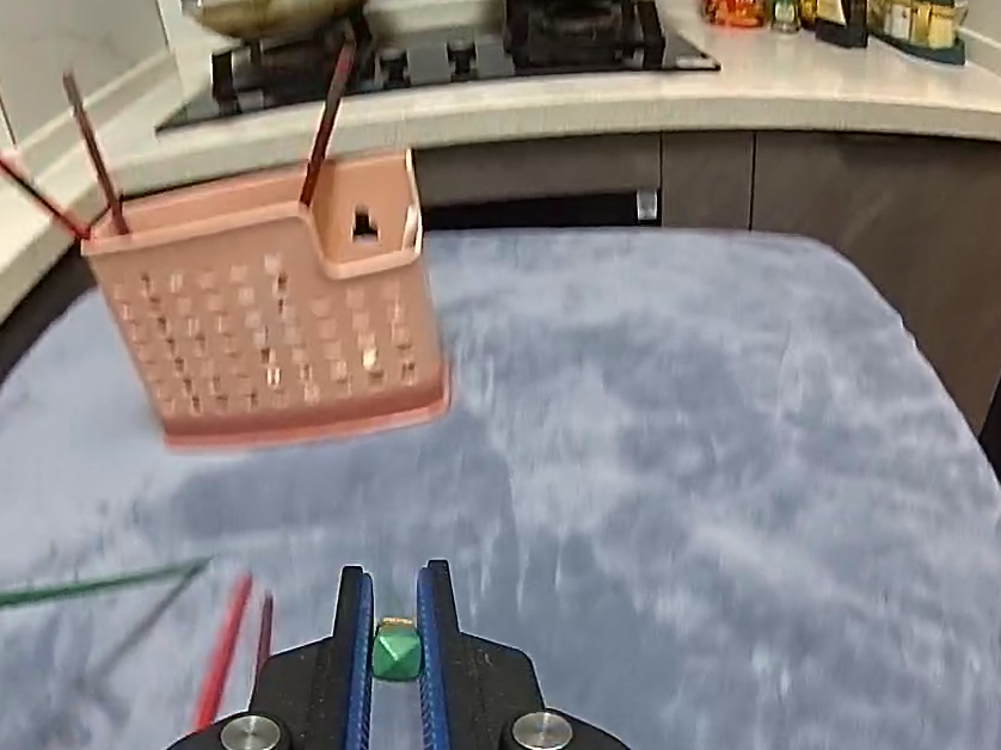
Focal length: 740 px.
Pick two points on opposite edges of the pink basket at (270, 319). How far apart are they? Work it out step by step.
Physical span ≈ 16.0 cm
Opposite edges: (242, 177), (289, 441)
Span in pixels = sqrt((289 - 242)^2 + (441 - 177)^2) = 268 px
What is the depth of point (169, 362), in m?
0.421
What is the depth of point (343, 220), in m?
0.419
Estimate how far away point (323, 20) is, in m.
0.958
